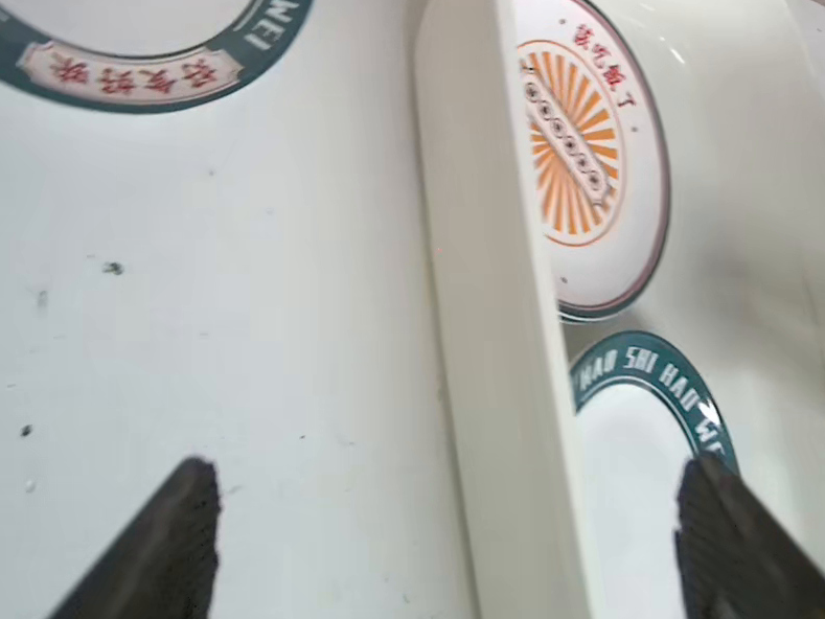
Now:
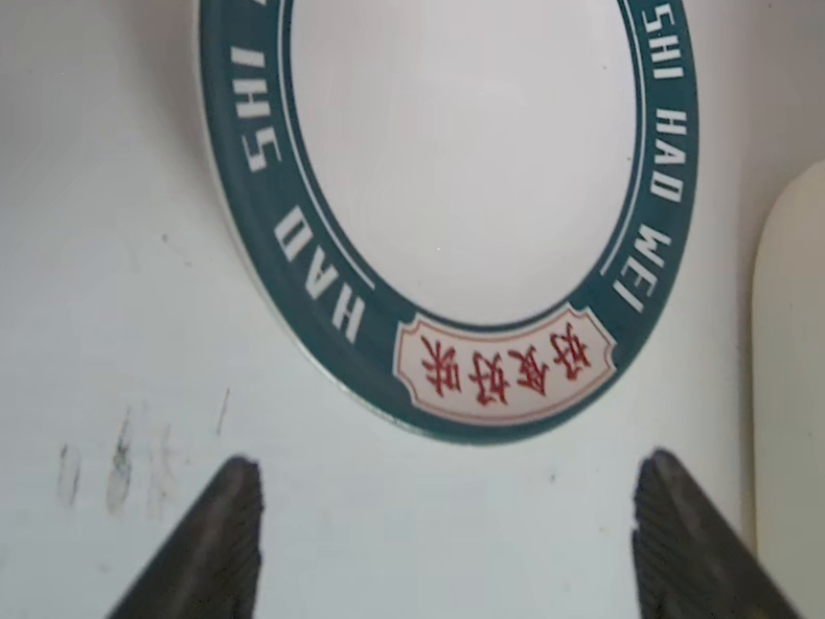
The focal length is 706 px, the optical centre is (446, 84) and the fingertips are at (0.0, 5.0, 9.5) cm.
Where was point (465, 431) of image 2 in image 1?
[83, 101]
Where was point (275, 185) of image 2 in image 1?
out of view
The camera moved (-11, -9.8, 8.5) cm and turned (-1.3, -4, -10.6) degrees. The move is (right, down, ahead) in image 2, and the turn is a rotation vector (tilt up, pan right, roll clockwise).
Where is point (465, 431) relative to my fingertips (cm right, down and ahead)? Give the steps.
In image 1: (83, 101)
Lens distortion: small
Without the rotation = (83, 101) rotated by (1.3, 4, 10.6) degrees = (147, 24)
Disparity in y = 24 - 431 = -407 px
Pixels from centre = 24 - 84 = -60 px
Depth = (focal length * move down - pixels from centre * move ahead) / disparity = (706 * (-9.8) - (-60) * 8.5) / (-407) = (-6918.8 - (-510)) / (-407) = -6408.8 / (-407) = 15.7 cm
Right of the camera: about 0.4 cm
Down from the camera: about 7.2 cm
Offset = (right, down, depth) - fingertips = (0.4, 7.2, 15.7) - (0.0, 5.0, 9.5) = (0.4, 2.2, 6.2) cm
Would closing now pinch that exact spot? no
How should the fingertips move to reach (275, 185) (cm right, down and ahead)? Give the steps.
In image 1: out of view, so can't triangulate
Depth: about 15.3 cm
Right of the camera: about -3.7 cm
Down from the camera: about 2.0 cm
Offset = (right, down, depth) - fingertips = (-3.7, 2.0, 15.3) - (0.0, 5.0, 9.5) = (-3.7, -3.0, 5.8) cm
Would closing now pinch that exact spot? no
